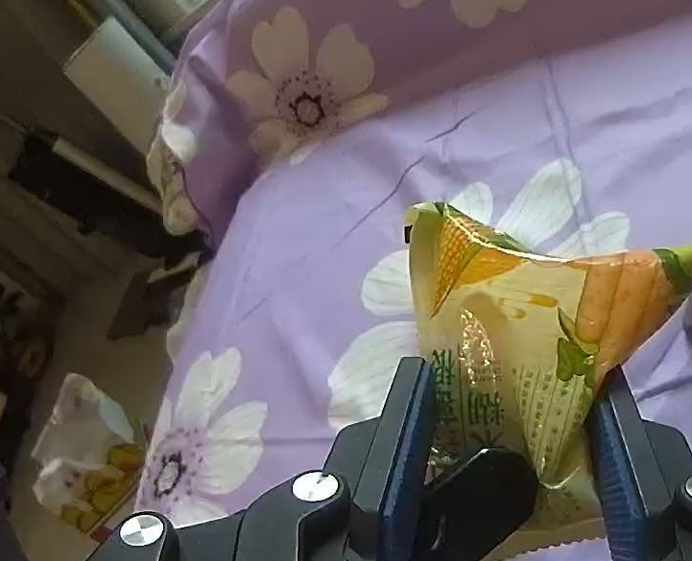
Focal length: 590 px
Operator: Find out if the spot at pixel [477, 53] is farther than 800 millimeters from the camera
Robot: no
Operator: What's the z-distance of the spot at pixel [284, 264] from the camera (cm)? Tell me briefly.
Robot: The spot at pixel [284, 264] sits 58.3 centimeters from the camera.
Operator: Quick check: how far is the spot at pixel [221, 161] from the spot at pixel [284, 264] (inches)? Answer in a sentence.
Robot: Measured in 3D, the distance from the spot at pixel [221, 161] to the spot at pixel [284, 264] is 9.9 inches.
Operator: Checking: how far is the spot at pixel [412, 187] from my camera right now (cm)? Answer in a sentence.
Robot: From where the picture was taken, the spot at pixel [412, 187] is about 51.5 centimeters away.
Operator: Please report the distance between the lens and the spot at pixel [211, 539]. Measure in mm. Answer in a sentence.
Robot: Measured from the camera, the spot at pixel [211, 539] is 82 millimeters away.
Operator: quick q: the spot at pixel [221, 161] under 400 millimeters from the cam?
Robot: no
